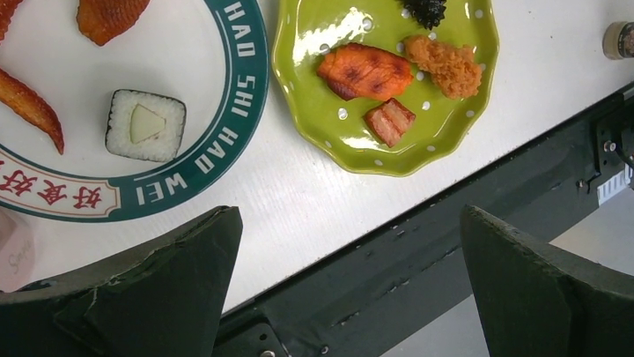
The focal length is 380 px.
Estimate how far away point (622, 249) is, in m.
0.534
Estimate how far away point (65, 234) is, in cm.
25.2
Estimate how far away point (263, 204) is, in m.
0.303
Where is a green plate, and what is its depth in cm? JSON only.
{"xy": [342, 9], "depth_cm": 28.3}
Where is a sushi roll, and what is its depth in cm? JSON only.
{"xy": [148, 115], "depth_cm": 23.1}
